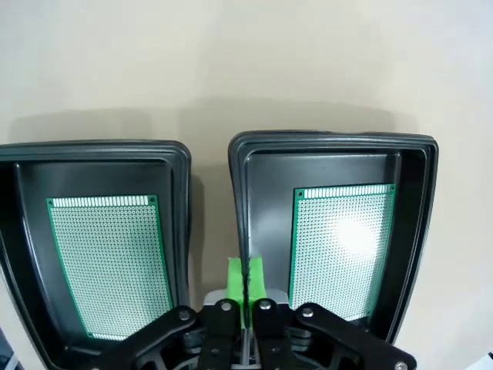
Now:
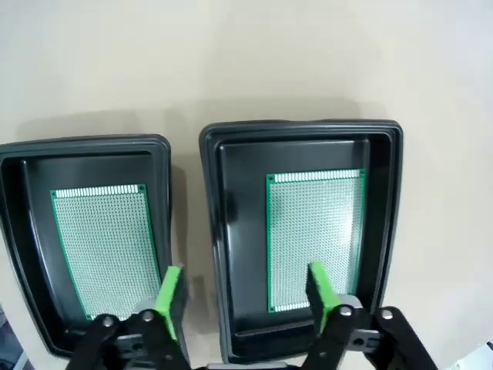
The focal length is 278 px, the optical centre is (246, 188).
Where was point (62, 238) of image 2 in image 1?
[60, 251]
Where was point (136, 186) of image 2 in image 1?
[146, 197]
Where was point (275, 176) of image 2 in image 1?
[305, 191]
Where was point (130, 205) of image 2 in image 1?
[139, 218]
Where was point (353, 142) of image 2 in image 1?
[386, 156]
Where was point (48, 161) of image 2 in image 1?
[45, 166]
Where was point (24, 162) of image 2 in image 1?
[17, 165]
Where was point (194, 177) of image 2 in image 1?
[214, 190]
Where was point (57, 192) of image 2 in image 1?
[54, 201]
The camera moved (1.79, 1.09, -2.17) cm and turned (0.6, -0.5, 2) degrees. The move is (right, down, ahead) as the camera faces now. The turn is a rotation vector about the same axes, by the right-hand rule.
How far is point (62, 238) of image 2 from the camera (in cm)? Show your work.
In image 1: (60, 251)
Lens distortion: too large to triangulate
Depth ≈ 18.2 cm
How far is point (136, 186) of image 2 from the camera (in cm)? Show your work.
In image 1: (146, 197)
Lens distortion: too large to triangulate
Depth ≈ 18.2 cm
